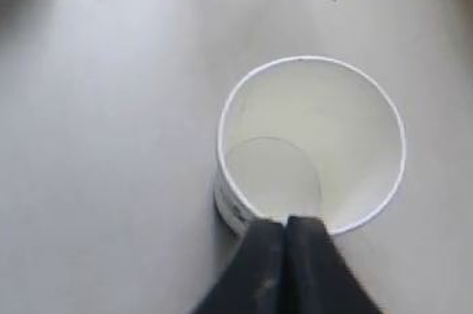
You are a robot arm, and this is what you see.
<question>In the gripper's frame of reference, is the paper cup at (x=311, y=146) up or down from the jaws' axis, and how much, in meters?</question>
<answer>0.070 metres down</answer>
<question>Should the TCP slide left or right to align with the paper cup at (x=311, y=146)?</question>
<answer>Right</answer>
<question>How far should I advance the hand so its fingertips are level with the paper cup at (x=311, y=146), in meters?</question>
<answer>0.195 metres</answer>
